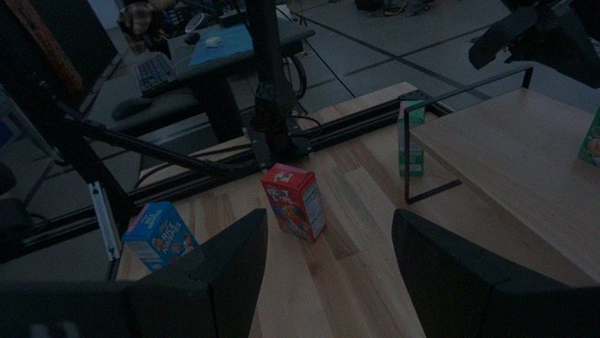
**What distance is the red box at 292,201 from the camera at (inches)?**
Looks like 18.0 inches.

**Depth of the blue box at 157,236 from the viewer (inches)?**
17.2 inches.

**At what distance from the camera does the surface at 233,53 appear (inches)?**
The depth is 37.7 inches.

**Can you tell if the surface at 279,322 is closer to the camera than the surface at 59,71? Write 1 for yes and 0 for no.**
1

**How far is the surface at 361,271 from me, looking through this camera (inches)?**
Looks like 17.5 inches.

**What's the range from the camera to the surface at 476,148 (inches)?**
Somewhere near 14.8 inches.

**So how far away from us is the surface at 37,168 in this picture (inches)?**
About 115.3 inches from the camera.

